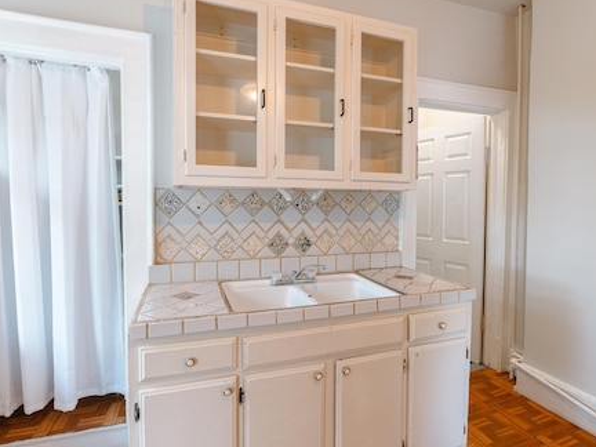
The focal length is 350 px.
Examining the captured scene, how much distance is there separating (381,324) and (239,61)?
4.43ft

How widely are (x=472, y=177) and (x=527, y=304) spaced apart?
3.24 feet

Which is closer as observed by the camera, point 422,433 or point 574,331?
point 422,433

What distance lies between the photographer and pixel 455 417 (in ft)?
5.49

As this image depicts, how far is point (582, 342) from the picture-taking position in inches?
79.1

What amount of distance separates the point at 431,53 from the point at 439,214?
131 cm

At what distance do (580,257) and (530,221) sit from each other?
371 millimetres

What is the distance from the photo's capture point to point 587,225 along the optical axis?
6.43ft

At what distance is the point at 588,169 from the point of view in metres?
1.94

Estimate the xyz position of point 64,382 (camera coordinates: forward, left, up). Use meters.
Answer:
(1.85, 1.21, -0.82)

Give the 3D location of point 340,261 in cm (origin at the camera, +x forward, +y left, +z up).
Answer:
(207, -25, -22)

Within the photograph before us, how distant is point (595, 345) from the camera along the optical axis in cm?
195

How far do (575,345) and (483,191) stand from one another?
114 centimetres

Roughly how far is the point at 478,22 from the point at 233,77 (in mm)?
1857

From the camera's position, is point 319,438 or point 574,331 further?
point 574,331

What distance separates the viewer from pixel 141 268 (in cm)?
176

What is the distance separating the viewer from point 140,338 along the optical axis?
1207 millimetres

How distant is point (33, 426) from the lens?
1.81 metres

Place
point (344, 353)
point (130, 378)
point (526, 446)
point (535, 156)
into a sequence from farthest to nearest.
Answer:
point (535, 156) → point (526, 446) → point (344, 353) → point (130, 378)

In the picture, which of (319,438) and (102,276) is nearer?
(319,438)

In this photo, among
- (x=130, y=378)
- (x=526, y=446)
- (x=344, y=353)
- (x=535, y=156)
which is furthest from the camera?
(x=535, y=156)

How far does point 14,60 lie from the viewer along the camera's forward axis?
166 centimetres

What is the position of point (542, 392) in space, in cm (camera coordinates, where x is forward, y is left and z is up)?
(223, -158, -108)
